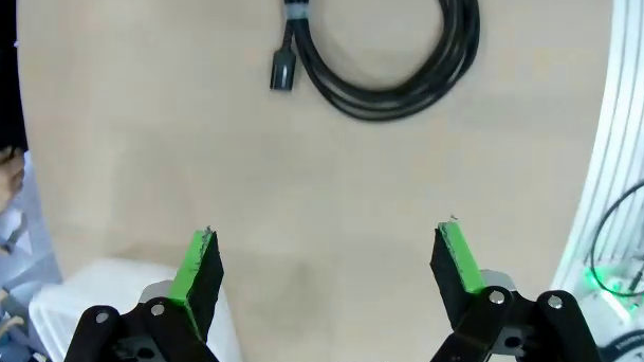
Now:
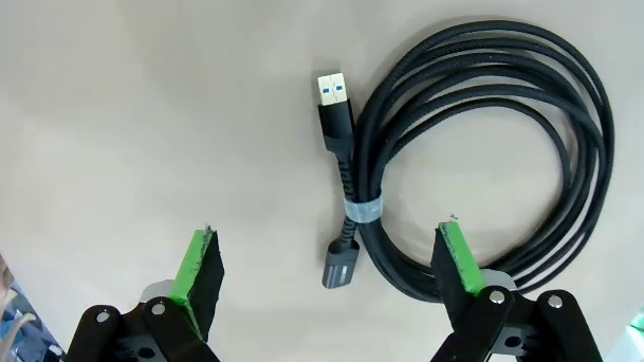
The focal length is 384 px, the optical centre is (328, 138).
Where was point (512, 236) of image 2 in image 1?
[415, 57]
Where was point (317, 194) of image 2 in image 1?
[269, 14]
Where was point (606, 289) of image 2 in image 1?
[527, 146]
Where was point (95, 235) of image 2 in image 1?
[112, 67]
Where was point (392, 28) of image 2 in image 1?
out of view
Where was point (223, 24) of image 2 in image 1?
out of view
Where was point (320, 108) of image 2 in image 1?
out of view
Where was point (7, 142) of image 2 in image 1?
[67, 0]
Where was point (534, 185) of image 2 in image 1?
[421, 14]
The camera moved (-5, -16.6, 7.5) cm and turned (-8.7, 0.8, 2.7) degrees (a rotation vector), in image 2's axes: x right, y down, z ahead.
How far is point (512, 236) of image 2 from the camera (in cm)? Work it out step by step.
In image 1: (415, 57)
Lens distortion: too large to triangulate
Estimated depth ~ 20.3 cm
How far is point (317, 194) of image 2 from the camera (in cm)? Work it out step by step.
In image 1: (269, 14)
Lens distortion: small
With the camera's turn undone = (269, 14) rotated by (8.7, -0.8, -2.7) degrees = (252, -51)
Disparity in y = -51 - 194 = -245 px
Pixels from centre = -51 - 138 = -189 px
Depth = (focal length * move down - pixels from centre * move ahead) / disparity = (384 * (-16.6) - (-189) * 7.5) / (-245) = (-6374.4 - (-1417.5)) / (-245) = -4956.9 / (-245) = 20.2 cm
